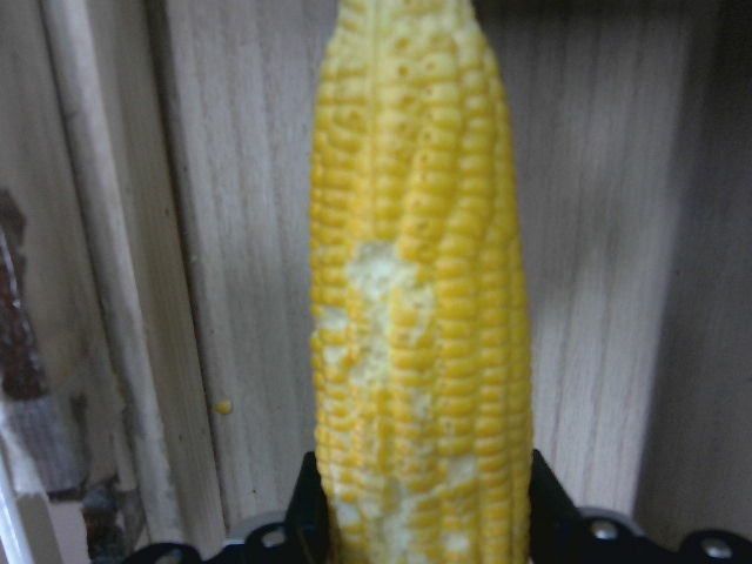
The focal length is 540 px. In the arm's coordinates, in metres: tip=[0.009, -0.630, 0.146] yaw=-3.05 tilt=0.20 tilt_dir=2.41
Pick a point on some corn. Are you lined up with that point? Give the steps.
Corn: pixel (421, 343)
Spot straight below the gripper: (402, 426)
Error right in the picture ≈ -0.009 m (measured parallel to the ground, though from here the point appears right of the landing spot)
Error up in the picture ≈ 0.058 m
Picture right, in the arm's axes = (cos(yaw), sin(yaw)) = (cos(-3.05), sin(-3.05)) = (-0.996, -0.091)
Picture up, in the arm's axes = (-sin(yaw), cos(yaw)) = (0.091, -0.996)
Move = error right × picture right + error up × picture up = -0.009 × (-0.996, -0.091) + 0.058 × (0.091, -0.996) = (0.014, -0.057) m
New position = tip + move = (0.009, -0.630) + (0.014, -0.057) = (0.023, -0.687) m
Length of the move = √(0.014² + (-0.057)²) = 0.059 m
Lined up (within 0.02 m)? 0.059 ≥ 0.02, so no
